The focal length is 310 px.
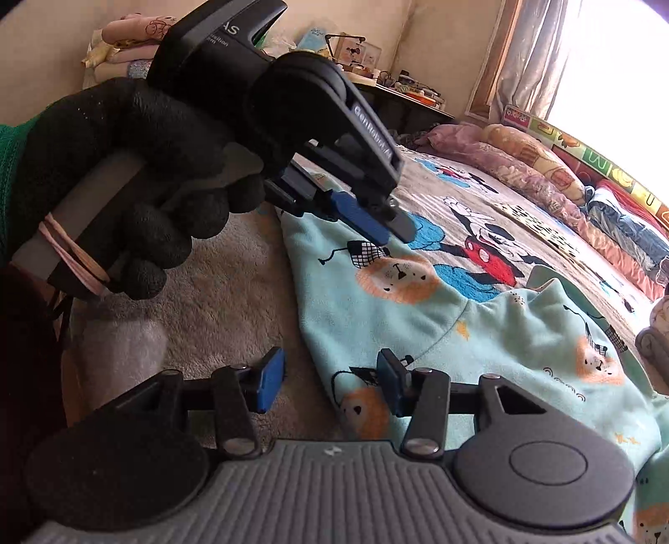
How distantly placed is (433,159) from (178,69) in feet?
3.393

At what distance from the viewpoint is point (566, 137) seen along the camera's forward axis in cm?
118.0

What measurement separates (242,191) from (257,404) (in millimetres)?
98

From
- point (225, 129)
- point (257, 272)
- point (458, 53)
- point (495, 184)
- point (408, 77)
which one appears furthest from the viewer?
point (408, 77)

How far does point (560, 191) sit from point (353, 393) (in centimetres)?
138.3

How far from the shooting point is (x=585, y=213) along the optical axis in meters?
0.929

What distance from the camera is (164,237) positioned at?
10.9cm

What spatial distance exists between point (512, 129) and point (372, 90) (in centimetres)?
72.1

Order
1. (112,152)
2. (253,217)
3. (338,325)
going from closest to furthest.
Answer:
1. (112,152)
2. (338,325)
3. (253,217)

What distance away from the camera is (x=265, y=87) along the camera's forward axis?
0.110 metres

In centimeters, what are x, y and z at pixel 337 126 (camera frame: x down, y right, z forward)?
(-6.6, 0.3, 12.0)

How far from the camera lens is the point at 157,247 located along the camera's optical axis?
0.355ft

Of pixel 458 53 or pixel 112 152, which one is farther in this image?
pixel 458 53

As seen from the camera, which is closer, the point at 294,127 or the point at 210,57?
the point at 210,57

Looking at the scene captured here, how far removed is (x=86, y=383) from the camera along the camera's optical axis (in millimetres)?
107

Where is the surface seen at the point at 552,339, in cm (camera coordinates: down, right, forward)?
(4.7, 18.2, 20.6)

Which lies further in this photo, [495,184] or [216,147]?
[495,184]

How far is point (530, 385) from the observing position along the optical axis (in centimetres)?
17.0

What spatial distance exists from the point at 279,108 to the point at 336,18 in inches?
80.75

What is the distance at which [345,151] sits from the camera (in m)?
0.142

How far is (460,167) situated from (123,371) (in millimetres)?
1203

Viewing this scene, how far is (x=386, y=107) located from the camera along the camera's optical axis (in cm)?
201.8

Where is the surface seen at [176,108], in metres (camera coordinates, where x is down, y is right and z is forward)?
(-0.068, -0.060, 0.097)
